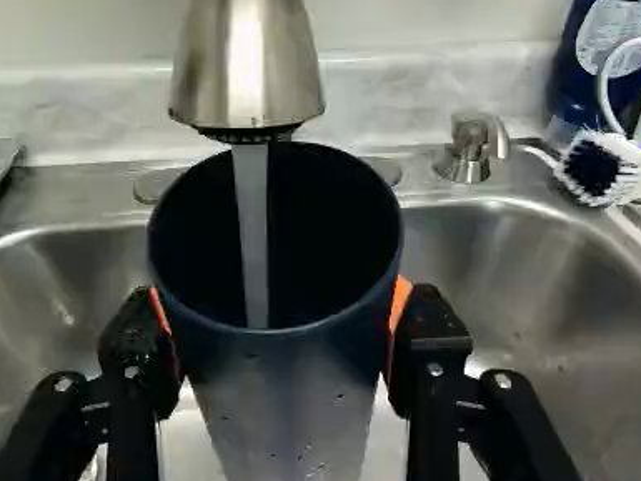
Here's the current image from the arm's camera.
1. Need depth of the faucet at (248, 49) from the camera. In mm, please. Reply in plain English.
It's about 112 millimetres away.
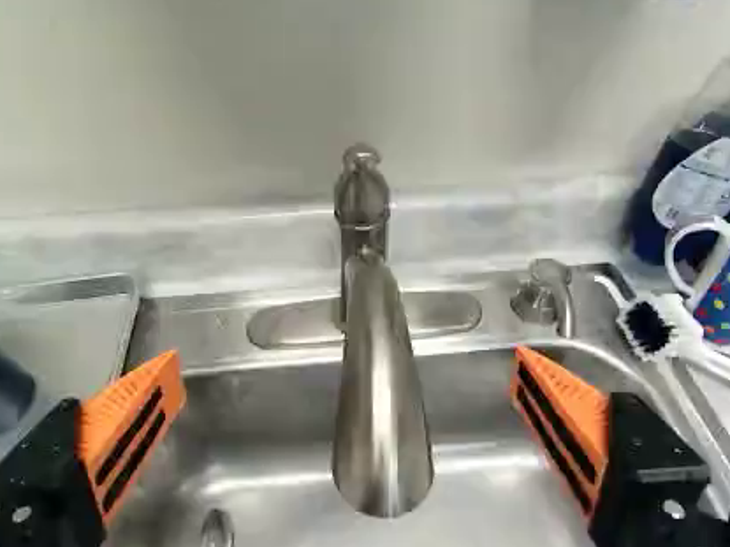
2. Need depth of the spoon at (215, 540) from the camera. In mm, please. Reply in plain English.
It's about 504 millimetres away.
